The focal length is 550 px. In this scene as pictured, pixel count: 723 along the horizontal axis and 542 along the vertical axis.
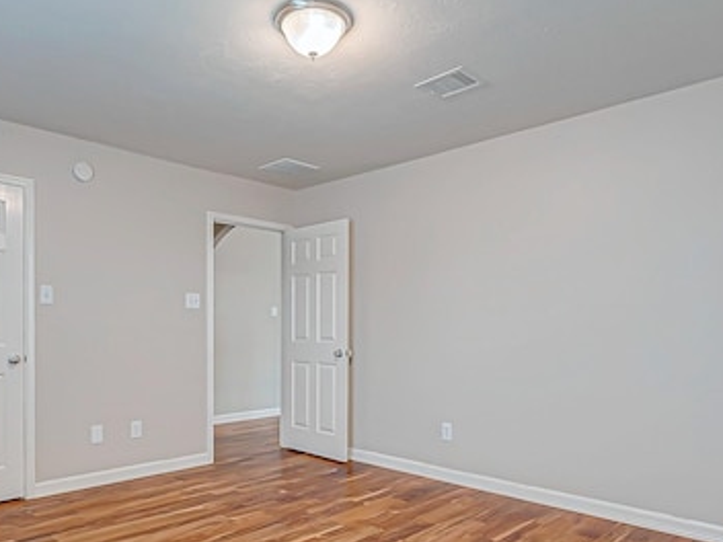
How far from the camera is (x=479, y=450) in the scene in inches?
153

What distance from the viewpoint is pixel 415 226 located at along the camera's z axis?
14.8ft

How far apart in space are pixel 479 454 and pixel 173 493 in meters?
2.20

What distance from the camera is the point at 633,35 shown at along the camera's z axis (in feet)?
8.77

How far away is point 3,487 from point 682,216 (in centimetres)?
454

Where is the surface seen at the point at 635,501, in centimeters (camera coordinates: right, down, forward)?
(164, 139, 314)

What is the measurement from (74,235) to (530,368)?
3.37 m

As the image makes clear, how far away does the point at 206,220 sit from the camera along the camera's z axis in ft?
15.7

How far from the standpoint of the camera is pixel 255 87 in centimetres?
320

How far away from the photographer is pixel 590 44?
275 cm

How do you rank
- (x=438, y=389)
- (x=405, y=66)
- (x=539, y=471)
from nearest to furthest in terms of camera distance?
(x=405, y=66) < (x=539, y=471) < (x=438, y=389)

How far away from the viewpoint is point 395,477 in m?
4.15

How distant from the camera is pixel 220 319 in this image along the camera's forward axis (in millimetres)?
6795

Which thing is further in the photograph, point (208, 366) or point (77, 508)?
point (208, 366)

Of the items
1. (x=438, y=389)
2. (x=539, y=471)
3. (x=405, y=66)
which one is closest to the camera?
(x=405, y=66)

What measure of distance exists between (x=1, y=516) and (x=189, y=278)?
2139 millimetres

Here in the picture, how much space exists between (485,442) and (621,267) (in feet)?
4.99

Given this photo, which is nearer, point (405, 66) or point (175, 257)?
point (405, 66)

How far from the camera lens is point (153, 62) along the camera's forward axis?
2.92 metres

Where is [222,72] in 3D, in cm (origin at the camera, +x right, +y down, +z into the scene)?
(-73, -102, 303)

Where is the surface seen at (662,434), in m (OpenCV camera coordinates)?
(1.75, 0.96, 3.09)

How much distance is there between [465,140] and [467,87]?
93 centimetres

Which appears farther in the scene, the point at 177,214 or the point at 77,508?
the point at 177,214
